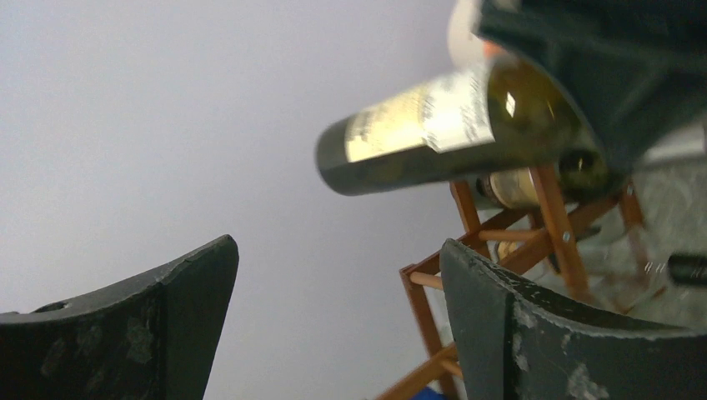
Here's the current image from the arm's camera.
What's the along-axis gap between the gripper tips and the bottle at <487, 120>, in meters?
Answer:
0.089 meters
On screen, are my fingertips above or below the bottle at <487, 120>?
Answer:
below
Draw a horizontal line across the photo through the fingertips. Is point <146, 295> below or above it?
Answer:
below
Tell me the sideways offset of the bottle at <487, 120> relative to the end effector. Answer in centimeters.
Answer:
right by 8.4 centimeters
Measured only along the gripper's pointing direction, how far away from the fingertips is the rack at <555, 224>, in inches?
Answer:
4.5 inches
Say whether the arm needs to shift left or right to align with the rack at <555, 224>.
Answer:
right
